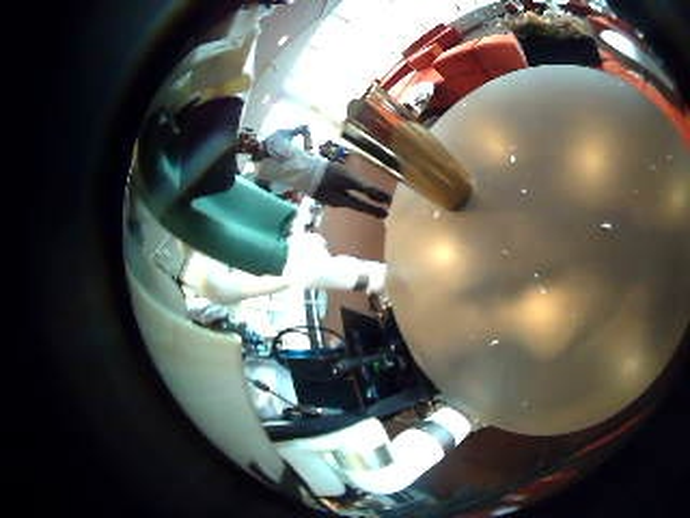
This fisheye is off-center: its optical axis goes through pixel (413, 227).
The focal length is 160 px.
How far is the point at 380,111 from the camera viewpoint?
178 mm

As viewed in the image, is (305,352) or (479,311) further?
(305,352)

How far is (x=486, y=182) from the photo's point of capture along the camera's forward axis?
327mm

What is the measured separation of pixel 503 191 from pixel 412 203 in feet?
0.849

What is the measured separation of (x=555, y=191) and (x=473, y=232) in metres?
0.175

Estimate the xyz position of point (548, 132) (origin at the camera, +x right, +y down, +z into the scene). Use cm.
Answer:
(28.1, -19.9, 24.1)

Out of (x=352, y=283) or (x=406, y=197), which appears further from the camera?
(x=406, y=197)

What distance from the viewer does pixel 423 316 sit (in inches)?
13.51

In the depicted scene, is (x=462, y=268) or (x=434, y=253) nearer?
(x=462, y=268)

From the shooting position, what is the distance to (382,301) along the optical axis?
1.779 feet

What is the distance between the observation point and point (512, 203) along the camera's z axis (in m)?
0.276

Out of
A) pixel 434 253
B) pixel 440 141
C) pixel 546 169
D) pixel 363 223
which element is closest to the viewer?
pixel 546 169

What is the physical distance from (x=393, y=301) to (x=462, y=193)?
333 millimetres

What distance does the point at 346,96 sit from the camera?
11.069 feet

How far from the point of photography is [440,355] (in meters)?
0.282

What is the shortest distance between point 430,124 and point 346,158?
3.073 metres

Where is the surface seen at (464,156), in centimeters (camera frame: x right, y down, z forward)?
(13.0, -18.5, 38.7)

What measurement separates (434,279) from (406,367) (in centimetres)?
32.8

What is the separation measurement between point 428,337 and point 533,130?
1.688 ft

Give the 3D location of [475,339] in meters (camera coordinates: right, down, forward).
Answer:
(0.112, 0.205, 0.248)

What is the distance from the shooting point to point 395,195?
0.553 meters

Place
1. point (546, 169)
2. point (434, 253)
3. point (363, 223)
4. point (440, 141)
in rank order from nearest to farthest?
point (546, 169), point (434, 253), point (440, 141), point (363, 223)

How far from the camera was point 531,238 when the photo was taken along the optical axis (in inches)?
9.29
